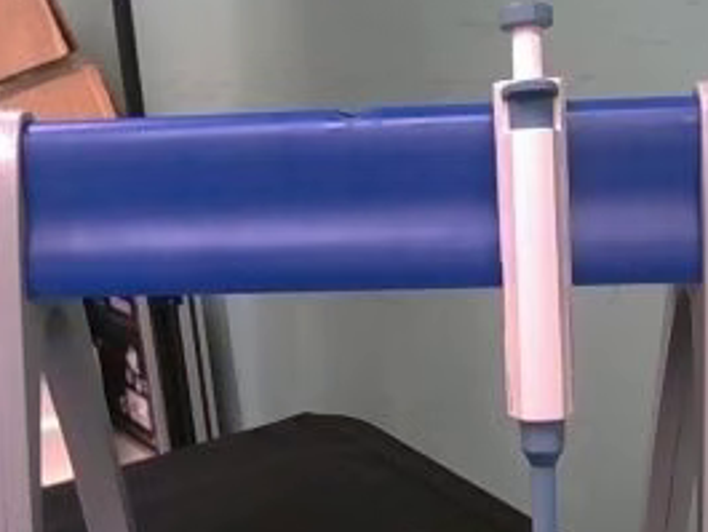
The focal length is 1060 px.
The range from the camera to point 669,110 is 15 in.
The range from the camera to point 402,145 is 16 in.
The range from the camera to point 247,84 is 57 in.
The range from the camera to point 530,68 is 15 in.
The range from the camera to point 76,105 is 66 in.
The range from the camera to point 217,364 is 69 in.
